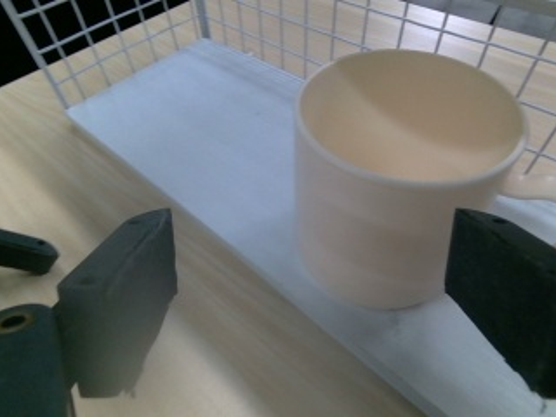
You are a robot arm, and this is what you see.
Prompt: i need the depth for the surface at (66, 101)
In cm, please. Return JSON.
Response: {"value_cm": 30.9}

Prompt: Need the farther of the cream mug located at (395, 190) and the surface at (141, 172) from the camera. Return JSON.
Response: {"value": "surface at (141, 172)"}

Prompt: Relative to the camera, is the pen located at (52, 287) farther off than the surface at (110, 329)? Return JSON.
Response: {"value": null}

